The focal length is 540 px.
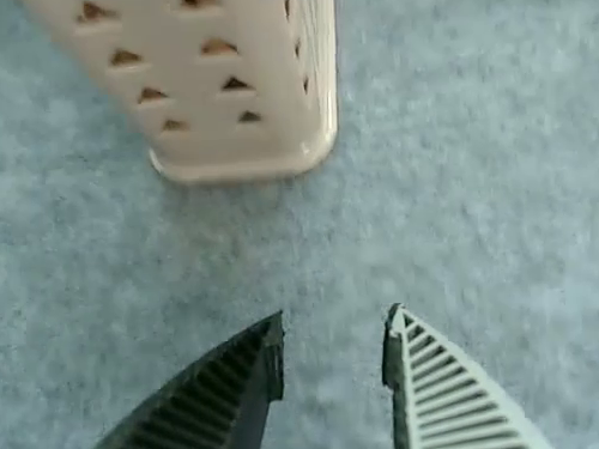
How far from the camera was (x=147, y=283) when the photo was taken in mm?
184

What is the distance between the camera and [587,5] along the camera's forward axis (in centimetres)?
20.0

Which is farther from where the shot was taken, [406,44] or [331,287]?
[406,44]

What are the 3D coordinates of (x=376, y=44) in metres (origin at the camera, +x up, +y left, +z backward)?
(0.070, -0.030, -0.212)

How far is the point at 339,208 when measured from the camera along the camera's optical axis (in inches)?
7.21

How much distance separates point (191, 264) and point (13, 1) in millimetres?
183

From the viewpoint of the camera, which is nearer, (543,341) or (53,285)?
(543,341)

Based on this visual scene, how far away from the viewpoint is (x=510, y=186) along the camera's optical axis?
17.3 centimetres

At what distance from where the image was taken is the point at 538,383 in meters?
0.146

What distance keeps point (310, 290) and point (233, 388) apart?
0.069m

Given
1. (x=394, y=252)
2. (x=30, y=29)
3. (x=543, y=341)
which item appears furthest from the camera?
(x=30, y=29)

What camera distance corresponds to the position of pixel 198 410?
0.098 metres

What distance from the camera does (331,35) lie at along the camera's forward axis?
21.0cm

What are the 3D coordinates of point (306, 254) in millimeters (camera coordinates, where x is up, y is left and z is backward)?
(-10, -2, -178)

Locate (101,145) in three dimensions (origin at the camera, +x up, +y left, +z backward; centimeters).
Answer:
(3.1, 7.8, -21.7)

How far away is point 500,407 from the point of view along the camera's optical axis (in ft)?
0.305

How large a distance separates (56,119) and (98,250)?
0.069 m

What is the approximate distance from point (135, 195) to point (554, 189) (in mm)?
144

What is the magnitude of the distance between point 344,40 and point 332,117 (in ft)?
0.141

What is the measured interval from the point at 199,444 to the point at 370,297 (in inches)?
3.45

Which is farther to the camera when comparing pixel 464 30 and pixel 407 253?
pixel 464 30

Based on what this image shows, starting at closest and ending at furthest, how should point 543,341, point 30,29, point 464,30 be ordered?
point 543,341, point 464,30, point 30,29

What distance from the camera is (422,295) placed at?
0.164 metres
